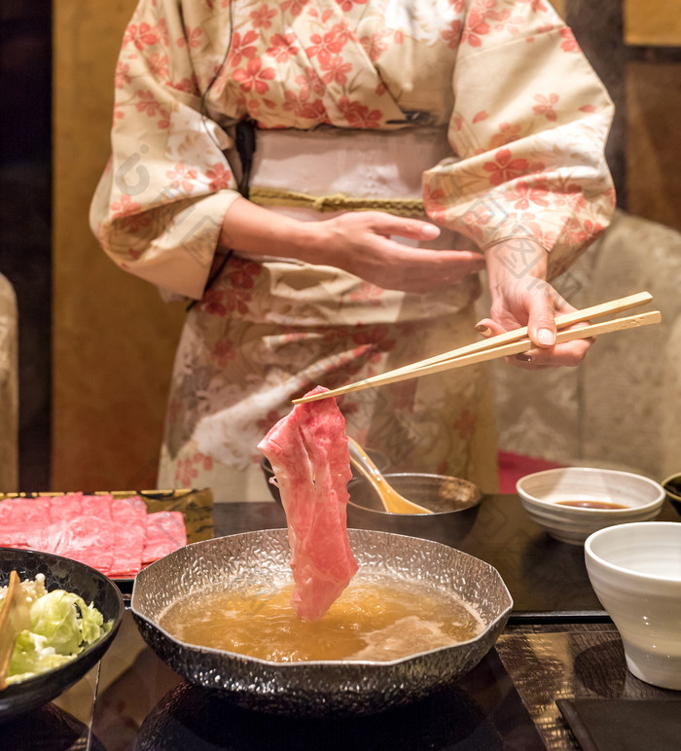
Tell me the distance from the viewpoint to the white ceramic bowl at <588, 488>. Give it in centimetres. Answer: 117.5 cm
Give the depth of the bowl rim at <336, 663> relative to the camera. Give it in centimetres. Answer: 77.2 cm
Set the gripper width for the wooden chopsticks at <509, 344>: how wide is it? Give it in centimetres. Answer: 1.6 cm
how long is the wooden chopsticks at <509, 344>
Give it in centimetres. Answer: 28.1 cm
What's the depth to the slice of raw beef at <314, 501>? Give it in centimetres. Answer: 94.3 cm
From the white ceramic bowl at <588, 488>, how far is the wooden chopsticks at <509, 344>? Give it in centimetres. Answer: 28.6 cm
